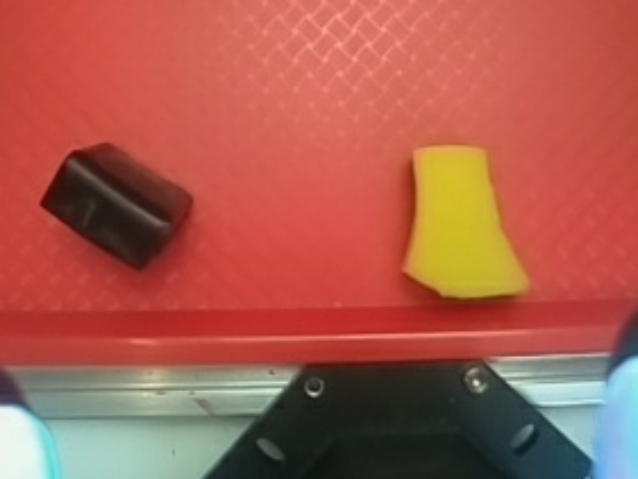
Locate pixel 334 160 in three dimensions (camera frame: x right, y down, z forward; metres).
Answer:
(0.006, -0.031, 0.293)

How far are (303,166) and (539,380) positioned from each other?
4.82 inches

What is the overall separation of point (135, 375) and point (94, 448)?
33 mm

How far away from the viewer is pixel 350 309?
292 millimetres

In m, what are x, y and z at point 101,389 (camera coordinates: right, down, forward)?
(-0.084, 0.058, 0.298)

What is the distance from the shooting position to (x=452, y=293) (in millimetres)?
281

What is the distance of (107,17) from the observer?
0.293 m

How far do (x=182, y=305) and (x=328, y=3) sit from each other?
13.2cm

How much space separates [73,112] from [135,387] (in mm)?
110

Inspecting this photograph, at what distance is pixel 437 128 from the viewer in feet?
0.959

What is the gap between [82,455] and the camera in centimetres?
29.9

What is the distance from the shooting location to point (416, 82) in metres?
0.292

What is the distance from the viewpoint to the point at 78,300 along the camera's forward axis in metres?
0.296

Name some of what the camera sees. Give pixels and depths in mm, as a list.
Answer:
- yellow sponge (459, 225): 281 mm
- black box (116, 203): 251 mm
- red tray (332, 325): 283 mm

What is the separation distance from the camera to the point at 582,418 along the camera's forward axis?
29.3 centimetres
